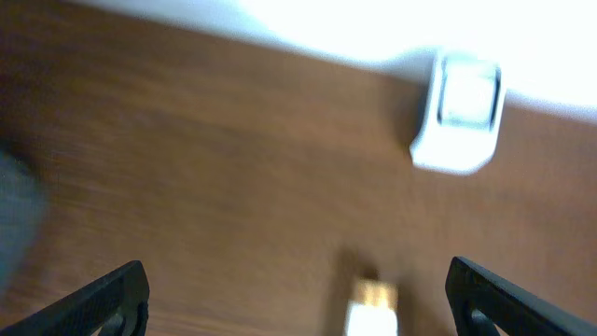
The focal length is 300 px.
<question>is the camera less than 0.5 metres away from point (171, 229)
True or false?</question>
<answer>true</answer>
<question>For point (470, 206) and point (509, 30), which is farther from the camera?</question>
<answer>point (470, 206)</answer>
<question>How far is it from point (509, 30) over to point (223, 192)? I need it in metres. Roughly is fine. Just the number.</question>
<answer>0.41</answer>
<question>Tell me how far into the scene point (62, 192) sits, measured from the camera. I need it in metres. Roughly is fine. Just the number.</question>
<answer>0.39</answer>
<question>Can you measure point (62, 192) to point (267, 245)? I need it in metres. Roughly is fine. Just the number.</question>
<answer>0.27</answer>
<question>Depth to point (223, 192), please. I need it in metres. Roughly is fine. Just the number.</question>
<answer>0.40</answer>
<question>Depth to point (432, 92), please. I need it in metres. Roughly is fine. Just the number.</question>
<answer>0.38</answer>
